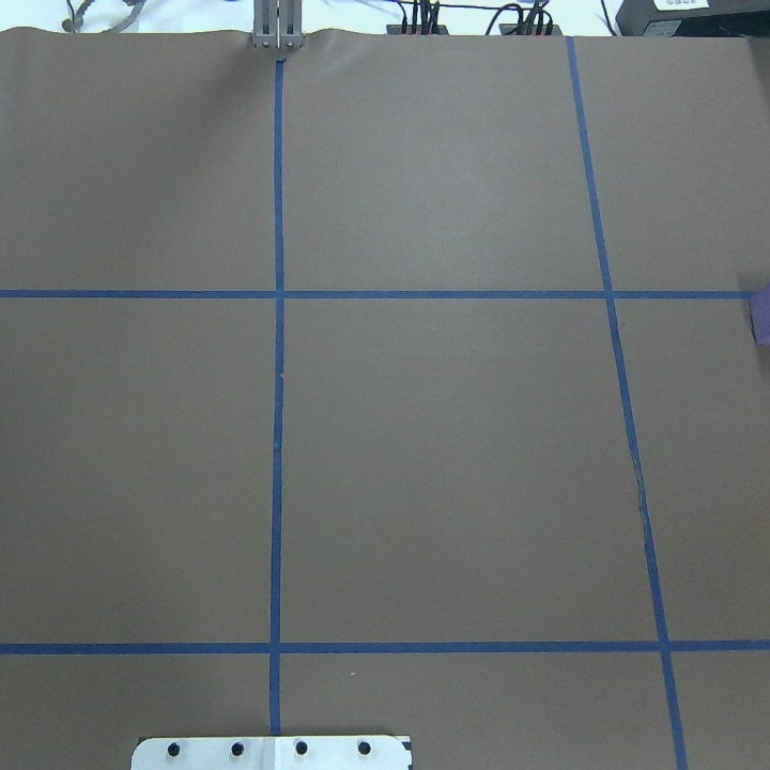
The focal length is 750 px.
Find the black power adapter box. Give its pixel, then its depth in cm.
(636, 18), 114.1 cm
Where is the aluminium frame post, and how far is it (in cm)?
(277, 25), 98.6 cm
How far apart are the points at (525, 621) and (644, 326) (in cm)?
38.1
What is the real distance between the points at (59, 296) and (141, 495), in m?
0.266
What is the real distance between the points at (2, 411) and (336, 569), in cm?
41.3
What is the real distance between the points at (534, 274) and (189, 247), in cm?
42.5
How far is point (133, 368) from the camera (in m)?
0.863
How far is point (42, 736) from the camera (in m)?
0.728
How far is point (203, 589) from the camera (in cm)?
78.0
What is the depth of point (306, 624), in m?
0.765
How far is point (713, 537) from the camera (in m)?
0.802
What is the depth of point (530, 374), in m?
0.868
